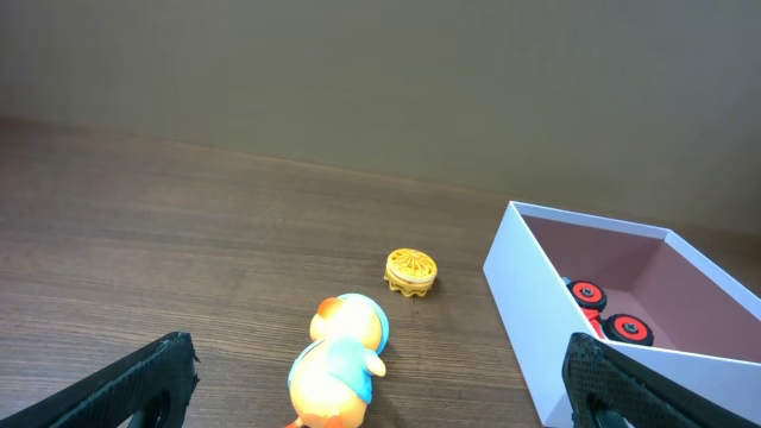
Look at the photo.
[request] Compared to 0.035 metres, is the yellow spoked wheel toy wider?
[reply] yes
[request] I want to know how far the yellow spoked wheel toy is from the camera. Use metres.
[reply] ~0.384 metres
